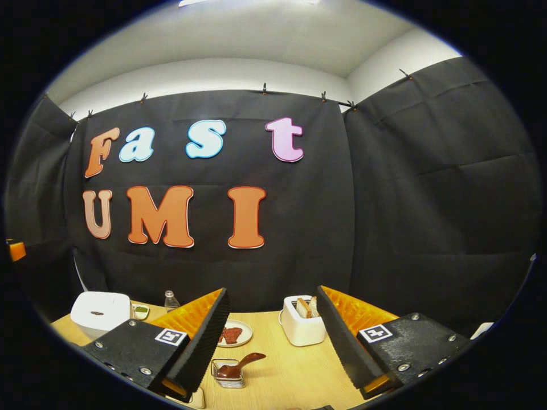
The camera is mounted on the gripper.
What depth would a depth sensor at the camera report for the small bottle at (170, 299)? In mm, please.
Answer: In camera coordinates, the small bottle at (170, 299) has a depth of 483 millimetres.
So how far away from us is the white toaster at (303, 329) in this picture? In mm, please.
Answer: The white toaster at (303, 329) is at a depth of 415 millimetres.
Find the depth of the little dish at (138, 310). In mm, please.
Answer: Looking through the camera, the little dish at (138, 310) is about 542 millimetres away.
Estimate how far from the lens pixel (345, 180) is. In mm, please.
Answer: Measured from the camera, pixel (345, 180) is 895 millimetres away.
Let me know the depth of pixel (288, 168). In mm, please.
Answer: The distance from the camera to pixel (288, 168) comes out to 851 millimetres.
